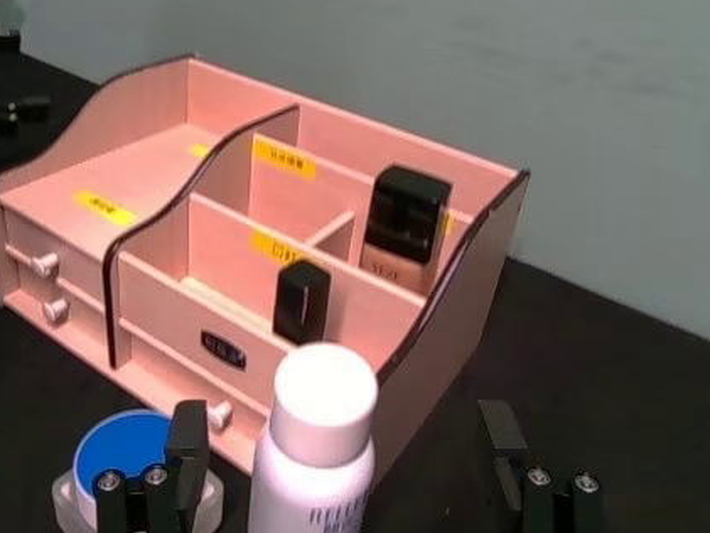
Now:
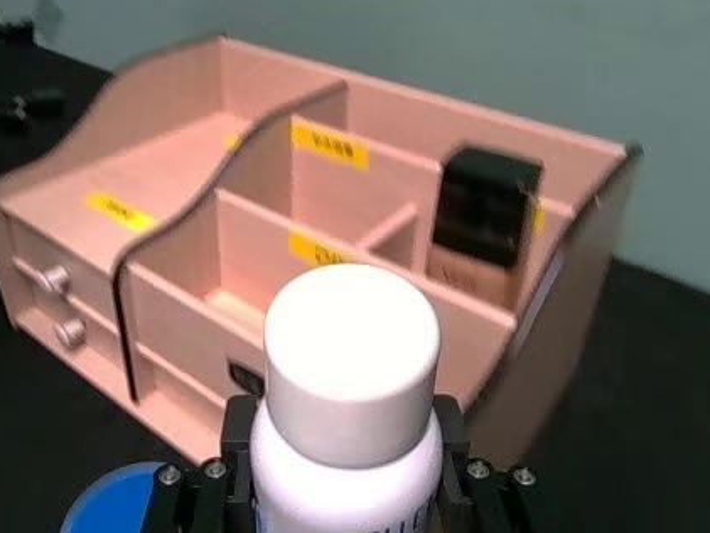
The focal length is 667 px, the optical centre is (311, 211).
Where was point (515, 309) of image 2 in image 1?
[426, 295]
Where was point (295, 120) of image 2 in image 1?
[256, 136]
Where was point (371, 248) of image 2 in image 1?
[317, 245]
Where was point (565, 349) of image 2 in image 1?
[467, 330]
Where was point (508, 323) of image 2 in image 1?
[420, 305]
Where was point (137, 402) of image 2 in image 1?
[115, 368]
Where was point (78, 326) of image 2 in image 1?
[62, 304]
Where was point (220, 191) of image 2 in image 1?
[192, 194]
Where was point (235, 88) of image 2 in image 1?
[200, 103]
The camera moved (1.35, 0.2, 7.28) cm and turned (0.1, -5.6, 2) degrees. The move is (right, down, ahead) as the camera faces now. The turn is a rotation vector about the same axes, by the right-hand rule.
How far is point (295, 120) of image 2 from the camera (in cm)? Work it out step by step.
Same point in image 1: (256, 136)
Lens distortion: small
Corrected for the turn = (256, 136) rotated by (-0.1, 5.6, -2) degrees = (319, 138)
Shift in x = 319 - 295 = 24 px
Pixels from centre = 319 - 311 = 8 px
Depth = (focal length * move right - pixels from centre * move ahead) / shift = (667 * 1.35 - 8 * 7.28) / 24 = (900.45 - 58.24) / 24 = 842.21 / 24 = 35.1 cm
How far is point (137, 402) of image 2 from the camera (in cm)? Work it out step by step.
Same point in image 1: (115, 368)
Lens distortion: small
Corrected for the turn = (115, 368) rotated by (-0.1, 5.6, -2) degrees = (189, 371)
Shift in x = 189 - 137 = 52 px
Pixels from centre = 189 - 311 = -122 px
Depth = (focal length * move right - pixels from centre * move ahead) / shift = (667 * 1.35 - (-122) * 7.28) / 52 = (900.45 - (-888.16)) / 52 = 1788.61 / 52 = 34.4 cm
